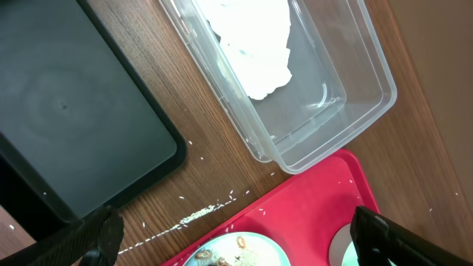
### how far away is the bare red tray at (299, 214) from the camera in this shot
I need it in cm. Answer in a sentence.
Seen from the camera, the bare red tray lies at a depth of 38.9 cm.

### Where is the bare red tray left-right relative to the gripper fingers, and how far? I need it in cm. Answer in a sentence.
To line the gripper up with the bare red tray, it needs to move 10.3 cm right.

